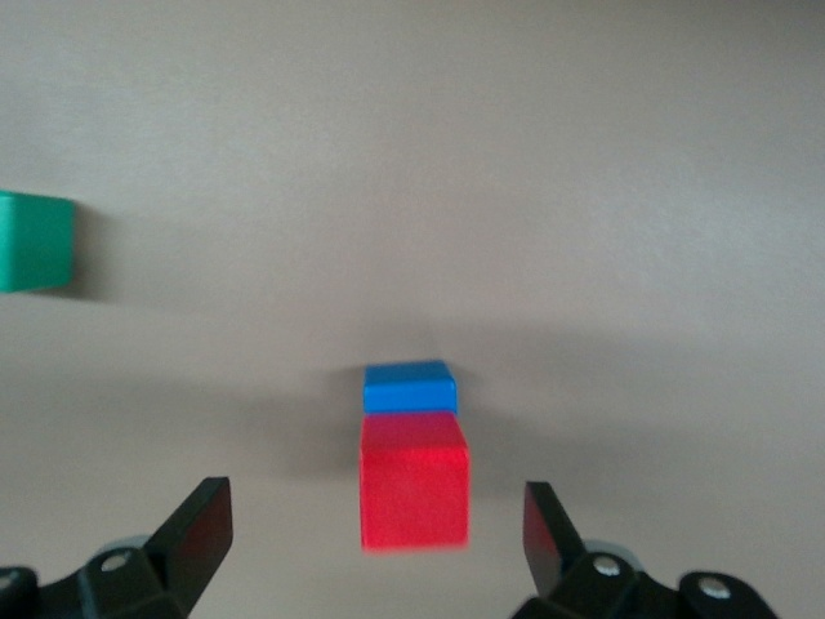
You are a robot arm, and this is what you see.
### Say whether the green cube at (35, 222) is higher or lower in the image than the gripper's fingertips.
Higher.

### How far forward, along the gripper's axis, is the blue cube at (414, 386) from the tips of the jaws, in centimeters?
10.2

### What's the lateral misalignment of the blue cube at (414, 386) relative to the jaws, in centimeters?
right: 1.1

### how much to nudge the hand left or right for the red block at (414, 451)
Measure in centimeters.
right: 1.1

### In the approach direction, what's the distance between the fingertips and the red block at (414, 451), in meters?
0.051

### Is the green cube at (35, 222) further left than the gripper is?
Yes.

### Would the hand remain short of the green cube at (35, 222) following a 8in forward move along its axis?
No.

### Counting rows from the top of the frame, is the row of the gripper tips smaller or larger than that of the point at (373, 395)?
Larger.

